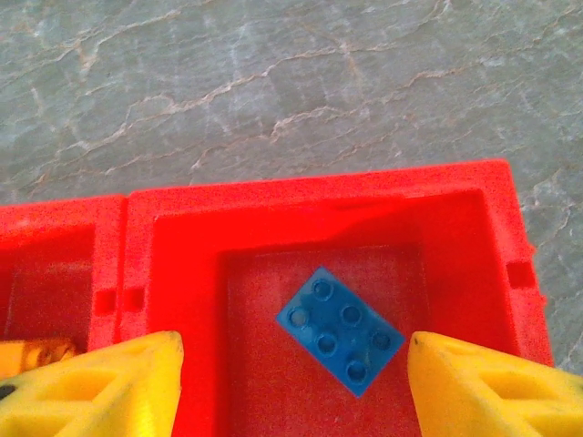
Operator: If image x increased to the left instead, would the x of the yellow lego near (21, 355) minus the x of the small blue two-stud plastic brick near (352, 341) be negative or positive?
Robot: positive
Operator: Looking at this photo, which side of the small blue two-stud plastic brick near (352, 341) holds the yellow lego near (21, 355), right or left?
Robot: left
